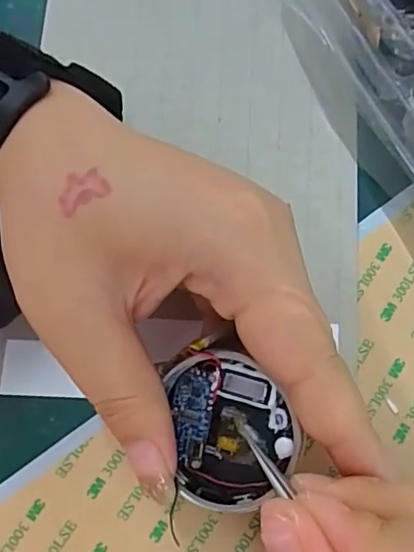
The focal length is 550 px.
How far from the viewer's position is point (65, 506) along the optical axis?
7.36 inches

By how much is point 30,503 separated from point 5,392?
1.58 inches

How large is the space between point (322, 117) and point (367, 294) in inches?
3.02

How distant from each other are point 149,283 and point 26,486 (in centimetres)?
9.4

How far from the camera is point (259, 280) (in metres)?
0.135

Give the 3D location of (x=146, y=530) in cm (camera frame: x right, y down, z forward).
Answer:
(-2.0, 8.6, 18.2)

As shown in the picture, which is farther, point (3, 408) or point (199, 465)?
point (3, 408)

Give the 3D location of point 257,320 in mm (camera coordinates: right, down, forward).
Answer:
(13, 12, 136)

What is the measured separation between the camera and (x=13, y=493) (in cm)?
19.1

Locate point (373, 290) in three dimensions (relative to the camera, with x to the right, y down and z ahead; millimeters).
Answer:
(62, 6, 200)

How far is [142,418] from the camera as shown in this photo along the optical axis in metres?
0.147

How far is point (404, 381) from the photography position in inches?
7.45

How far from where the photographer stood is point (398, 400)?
0.188m

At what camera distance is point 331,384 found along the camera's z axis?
133 mm

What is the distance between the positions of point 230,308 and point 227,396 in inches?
1.12

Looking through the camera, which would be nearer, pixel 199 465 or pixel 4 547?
pixel 199 465

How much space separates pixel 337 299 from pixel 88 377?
0.097 metres

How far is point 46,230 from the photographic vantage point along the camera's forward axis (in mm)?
149

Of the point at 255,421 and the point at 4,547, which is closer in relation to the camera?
the point at 255,421

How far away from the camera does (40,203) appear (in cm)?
15.0
